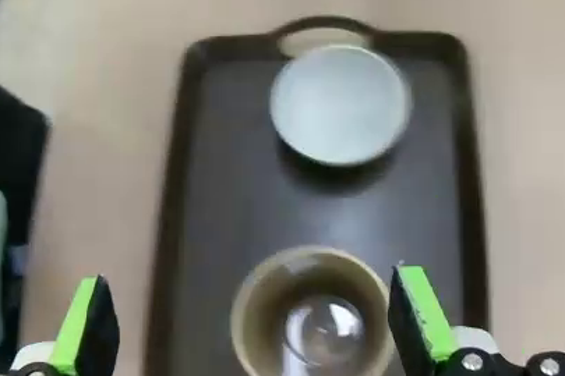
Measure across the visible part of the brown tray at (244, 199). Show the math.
True span ≈ 28.7 cm
Edges: (159, 228), (484, 241)
Span in pixels = √((484 − 159)² + (241 − 228)²) = 325 px
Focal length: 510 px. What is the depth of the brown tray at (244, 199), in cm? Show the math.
Depth = focal length × true span / span in pixels = 510 × 28.7 / 325 = 45.0 cm
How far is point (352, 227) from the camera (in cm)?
44.2
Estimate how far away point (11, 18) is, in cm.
179.4
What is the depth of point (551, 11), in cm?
51.0
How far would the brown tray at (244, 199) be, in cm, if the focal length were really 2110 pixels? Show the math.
Depth = focal length × true span / span in pixels = 2110 × 28.7 / 325 = 186.3 cm
